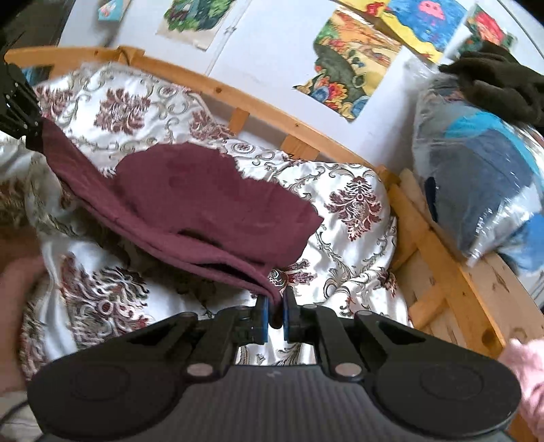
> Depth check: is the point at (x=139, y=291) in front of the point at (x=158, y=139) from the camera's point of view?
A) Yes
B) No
A
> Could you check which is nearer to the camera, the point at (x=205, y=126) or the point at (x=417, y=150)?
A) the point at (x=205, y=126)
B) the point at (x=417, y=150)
B
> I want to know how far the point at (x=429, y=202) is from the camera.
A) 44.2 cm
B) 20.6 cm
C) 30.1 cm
A
